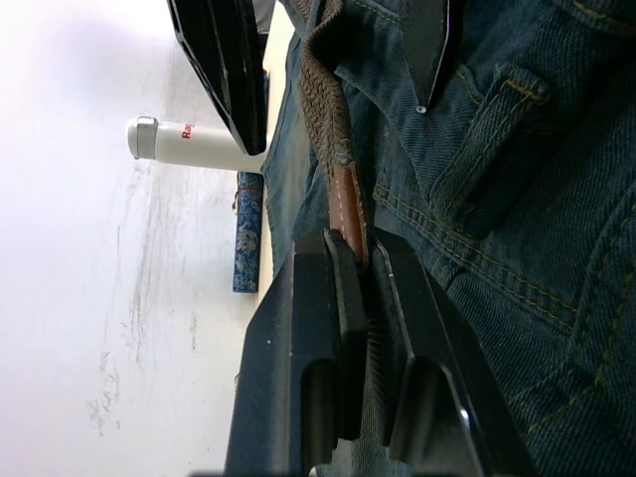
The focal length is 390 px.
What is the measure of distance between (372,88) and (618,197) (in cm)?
12.2

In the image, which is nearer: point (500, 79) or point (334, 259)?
point (334, 259)

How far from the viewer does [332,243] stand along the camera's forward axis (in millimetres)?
81

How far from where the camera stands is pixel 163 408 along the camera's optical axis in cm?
57.8

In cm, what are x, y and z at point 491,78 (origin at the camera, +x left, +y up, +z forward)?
(-5.0, 4.5, 11.0)

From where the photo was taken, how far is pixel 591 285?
0.287 feet

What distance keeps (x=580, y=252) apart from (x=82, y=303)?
702mm

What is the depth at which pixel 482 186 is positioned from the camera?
111 mm

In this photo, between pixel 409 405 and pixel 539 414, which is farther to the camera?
pixel 539 414

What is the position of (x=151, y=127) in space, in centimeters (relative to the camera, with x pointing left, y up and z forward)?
(25.0, 16.5, 58.7)

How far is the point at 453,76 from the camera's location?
0.407ft

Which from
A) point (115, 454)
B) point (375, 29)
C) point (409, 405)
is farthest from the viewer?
point (115, 454)

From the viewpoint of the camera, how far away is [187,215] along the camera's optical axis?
74.2 centimetres

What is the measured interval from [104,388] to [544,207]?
0.645m

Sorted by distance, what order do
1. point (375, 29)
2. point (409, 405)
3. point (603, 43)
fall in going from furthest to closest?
point (375, 29) > point (603, 43) > point (409, 405)

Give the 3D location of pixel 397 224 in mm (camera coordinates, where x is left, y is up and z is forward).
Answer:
(-38, 6, 183)

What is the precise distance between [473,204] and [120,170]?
0.778 m

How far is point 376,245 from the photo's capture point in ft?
0.267

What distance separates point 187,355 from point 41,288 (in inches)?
10.25

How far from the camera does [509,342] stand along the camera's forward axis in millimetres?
109

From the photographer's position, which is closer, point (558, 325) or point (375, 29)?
point (558, 325)

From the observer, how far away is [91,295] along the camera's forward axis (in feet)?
2.089

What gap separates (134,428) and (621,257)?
2.090 feet
